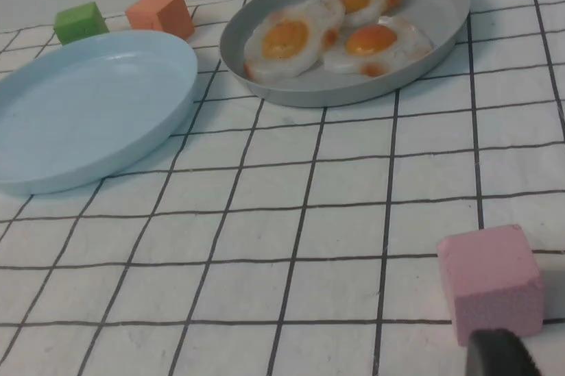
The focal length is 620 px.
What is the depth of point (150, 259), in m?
0.349
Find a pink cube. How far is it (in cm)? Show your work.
Pixel: (490, 282)
Opposite edges: (445, 292), (540, 277)
Apparent span = √((540 − 445)² + (292 − 277)²) = 96 px
Actual span ≈ 3.7 cm
Distance = focal length × actual span ÷ apparent span = 620 × 3.7 ÷ 96 = 23.9 cm
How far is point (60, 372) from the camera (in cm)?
30.7
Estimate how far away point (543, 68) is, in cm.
39.5
